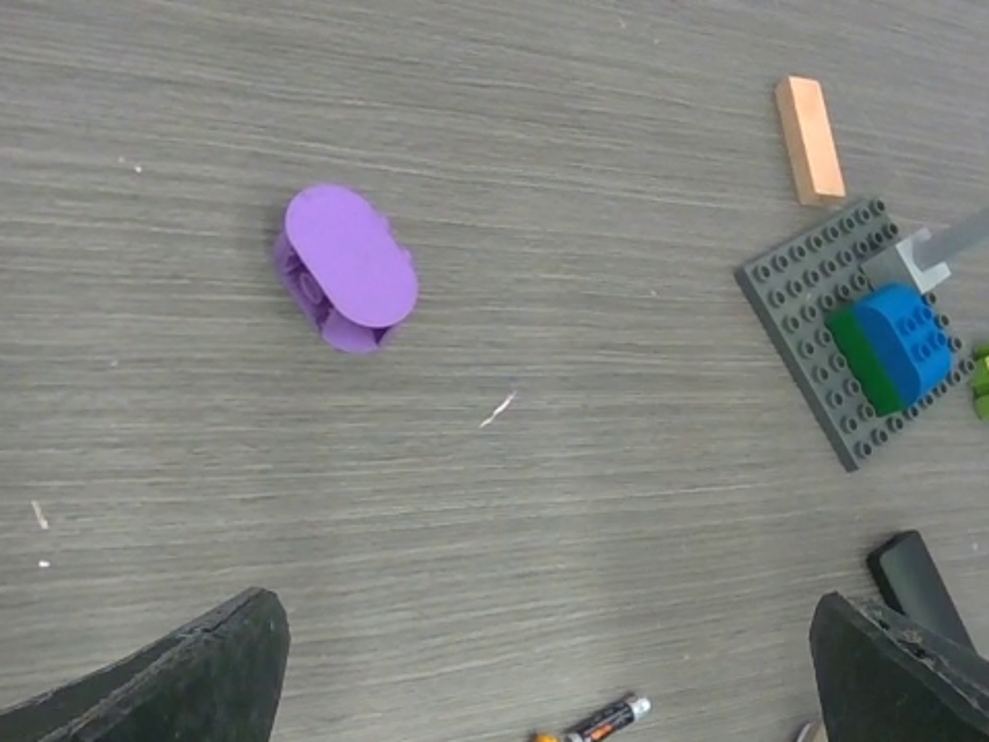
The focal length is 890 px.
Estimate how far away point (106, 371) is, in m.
0.337
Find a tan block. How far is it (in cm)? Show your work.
Location: (802, 108)
Edges: (794, 77), (823, 200)
Span in the image = sqrt((823 - 794)^2 + (200 - 77)^2) = 126 px
Physical span: about 7.7 cm
Depth = focal length * physical span / span in the image = 890 * 7.7 / 126 = 54.4 cm
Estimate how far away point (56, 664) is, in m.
0.310
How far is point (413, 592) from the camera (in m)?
0.374
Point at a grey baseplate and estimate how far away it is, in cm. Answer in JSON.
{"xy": [802, 280], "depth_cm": 50.1}
